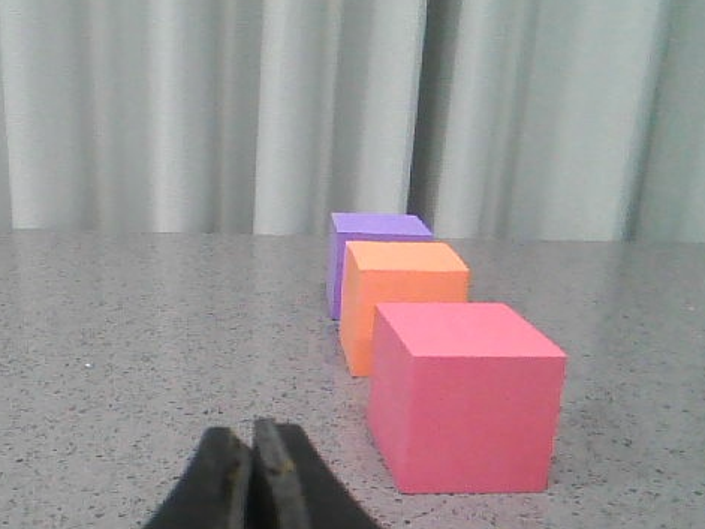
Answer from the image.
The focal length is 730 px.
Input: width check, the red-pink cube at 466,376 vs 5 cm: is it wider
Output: yes
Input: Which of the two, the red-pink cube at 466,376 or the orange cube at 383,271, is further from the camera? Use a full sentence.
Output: Seen from the camera, of the red-pink cube at 466,376 and the orange cube at 383,271 the further one is the orange cube.
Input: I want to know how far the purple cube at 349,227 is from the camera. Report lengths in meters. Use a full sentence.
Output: The range from the camera to the purple cube at 349,227 is 0.485 m.
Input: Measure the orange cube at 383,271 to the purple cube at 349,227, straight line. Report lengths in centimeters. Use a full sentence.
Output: Taking depth into account, the orange cube at 383,271 and the purple cube at 349,227 are 10.6 cm apart.
